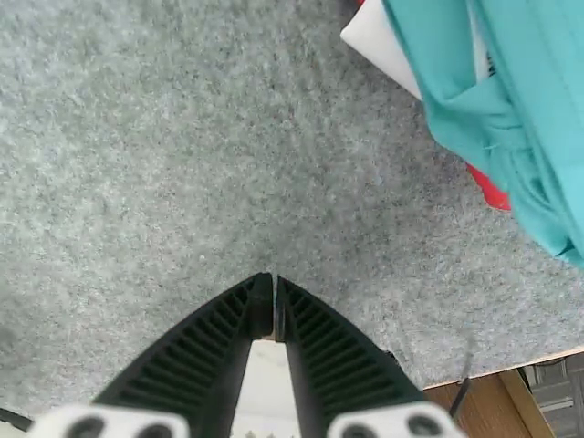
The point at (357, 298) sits 23 centimeters from the camera.
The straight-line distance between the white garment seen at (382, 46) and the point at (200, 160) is 10 centimeters.
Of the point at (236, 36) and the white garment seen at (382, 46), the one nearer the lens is the white garment seen at (382, 46).
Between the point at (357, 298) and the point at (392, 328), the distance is 3 centimeters.
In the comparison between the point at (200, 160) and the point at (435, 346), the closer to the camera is the point at (200, 160).
